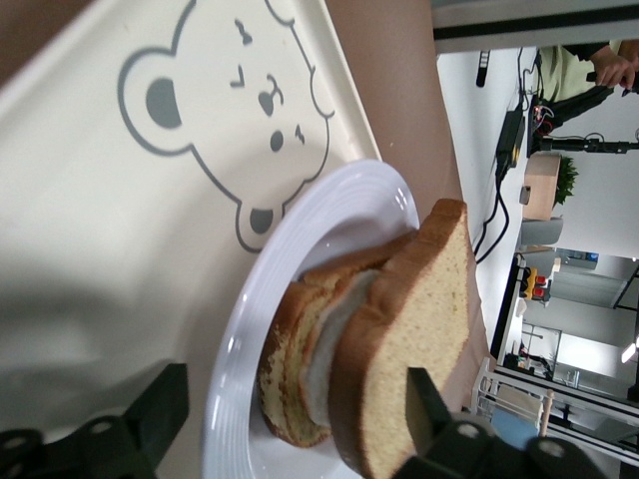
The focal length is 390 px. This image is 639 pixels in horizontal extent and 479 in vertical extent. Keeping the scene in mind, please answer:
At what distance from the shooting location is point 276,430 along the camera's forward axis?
0.696ft

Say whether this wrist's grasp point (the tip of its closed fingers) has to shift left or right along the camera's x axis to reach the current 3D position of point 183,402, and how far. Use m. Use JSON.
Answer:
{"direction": "left", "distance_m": 0.043}

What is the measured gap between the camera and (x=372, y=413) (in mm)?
178

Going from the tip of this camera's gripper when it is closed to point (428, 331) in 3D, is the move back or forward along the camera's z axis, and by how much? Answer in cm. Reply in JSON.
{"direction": "forward", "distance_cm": 5.2}

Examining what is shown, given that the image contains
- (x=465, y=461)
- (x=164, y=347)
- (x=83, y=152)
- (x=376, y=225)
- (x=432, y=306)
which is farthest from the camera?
(x=376, y=225)

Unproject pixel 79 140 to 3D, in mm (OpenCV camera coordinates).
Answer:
(-71, -30, 113)

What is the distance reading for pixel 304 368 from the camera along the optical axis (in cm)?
19.2

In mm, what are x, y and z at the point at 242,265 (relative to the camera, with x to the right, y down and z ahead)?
(-38, 10, 182)

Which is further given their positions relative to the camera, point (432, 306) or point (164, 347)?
point (432, 306)

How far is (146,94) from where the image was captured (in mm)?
128

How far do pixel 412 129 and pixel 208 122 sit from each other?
224 mm

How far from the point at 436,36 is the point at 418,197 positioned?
0.465 feet

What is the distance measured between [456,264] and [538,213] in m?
1.330

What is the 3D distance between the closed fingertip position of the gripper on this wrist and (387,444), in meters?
0.066

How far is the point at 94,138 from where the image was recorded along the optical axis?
0.116m

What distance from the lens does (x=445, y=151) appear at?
43.4 cm

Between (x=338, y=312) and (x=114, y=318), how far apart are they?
103 millimetres

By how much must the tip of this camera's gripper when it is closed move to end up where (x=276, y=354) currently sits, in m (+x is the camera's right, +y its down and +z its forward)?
(-0.013, -0.008, 0.026)

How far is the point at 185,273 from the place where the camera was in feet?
0.506

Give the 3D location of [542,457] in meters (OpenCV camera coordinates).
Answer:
(0.054, 0.053, 0.094)

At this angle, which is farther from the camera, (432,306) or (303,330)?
(432,306)

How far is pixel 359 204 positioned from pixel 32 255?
0.144 metres

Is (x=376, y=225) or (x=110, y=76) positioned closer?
(x=110, y=76)

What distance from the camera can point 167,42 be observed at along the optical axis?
0.131 m

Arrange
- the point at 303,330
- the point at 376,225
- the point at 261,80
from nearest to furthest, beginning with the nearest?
the point at 261,80, the point at 303,330, the point at 376,225

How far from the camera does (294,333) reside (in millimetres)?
191

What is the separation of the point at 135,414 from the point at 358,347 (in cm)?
9.6
